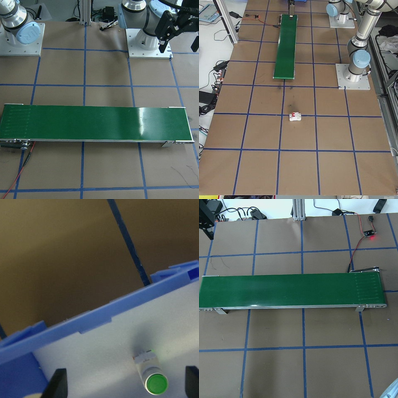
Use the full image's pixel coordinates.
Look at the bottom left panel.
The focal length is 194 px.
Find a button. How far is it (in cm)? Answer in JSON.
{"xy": [153, 377], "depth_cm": 25.8}
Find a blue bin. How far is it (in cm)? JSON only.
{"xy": [101, 320], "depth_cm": 17.2}
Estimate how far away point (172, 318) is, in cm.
30.1
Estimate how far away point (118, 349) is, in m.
0.304
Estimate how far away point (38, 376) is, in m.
0.290
